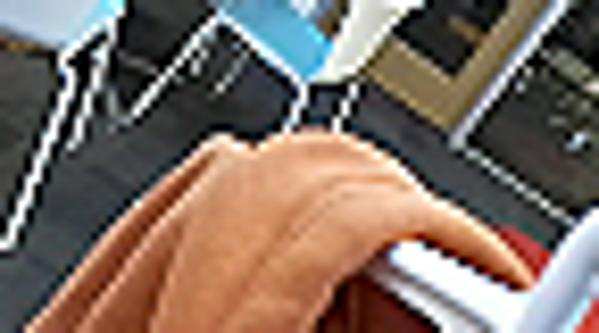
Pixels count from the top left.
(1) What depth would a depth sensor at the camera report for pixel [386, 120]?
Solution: 3.23 meters
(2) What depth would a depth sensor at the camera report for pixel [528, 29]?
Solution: 3.28 meters
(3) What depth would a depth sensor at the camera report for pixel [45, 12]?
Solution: 1.47 meters
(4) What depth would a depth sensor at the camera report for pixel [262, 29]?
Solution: 2.16 meters
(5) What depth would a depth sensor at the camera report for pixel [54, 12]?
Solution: 1.48 meters
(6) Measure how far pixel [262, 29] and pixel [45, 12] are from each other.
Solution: 0.79 meters
